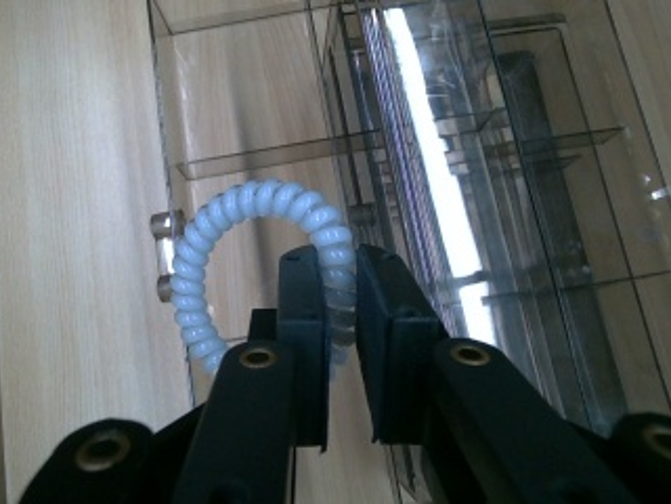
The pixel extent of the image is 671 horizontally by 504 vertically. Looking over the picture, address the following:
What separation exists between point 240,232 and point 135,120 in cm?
9.5

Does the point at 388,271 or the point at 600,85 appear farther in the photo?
the point at 600,85

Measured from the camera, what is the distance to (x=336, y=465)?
9.46 inches

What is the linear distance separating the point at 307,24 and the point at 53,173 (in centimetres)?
18.1

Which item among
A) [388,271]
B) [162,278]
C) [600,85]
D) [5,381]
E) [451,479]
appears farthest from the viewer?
[600,85]

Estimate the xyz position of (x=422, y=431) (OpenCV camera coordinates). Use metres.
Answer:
(0.014, 0.030, 0.077)

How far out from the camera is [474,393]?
62 mm

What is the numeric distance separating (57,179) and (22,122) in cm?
4.4

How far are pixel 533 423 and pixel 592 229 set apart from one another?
0.810 feet

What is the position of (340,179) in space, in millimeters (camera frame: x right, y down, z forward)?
(2, -42, 265)

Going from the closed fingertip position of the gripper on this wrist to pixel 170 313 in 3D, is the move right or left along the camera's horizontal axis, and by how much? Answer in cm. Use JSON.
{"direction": "left", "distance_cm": 9.1}

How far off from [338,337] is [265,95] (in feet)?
0.719

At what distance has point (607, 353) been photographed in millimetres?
261

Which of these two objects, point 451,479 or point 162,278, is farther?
point 162,278

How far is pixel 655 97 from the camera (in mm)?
298

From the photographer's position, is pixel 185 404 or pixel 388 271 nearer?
pixel 388 271

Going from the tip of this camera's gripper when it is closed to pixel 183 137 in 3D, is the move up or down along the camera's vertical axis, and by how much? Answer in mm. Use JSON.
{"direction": "up", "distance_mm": 75}

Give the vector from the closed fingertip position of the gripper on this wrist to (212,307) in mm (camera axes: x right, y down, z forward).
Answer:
(-68, 24, 136)

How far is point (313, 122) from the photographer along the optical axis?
0.276 m

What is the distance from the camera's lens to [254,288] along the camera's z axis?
252 mm

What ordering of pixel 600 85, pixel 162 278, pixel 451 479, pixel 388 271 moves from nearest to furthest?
pixel 451 479
pixel 388 271
pixel 162 278
pixel 600 85

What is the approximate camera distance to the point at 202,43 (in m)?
0.279

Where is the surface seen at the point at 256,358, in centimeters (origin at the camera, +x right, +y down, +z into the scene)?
(-1.2, 1.7, 7.0)

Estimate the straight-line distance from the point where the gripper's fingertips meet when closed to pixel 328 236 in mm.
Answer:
25

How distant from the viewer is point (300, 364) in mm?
75

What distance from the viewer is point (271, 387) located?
0.062 m

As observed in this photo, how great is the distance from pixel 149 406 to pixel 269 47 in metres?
0.224
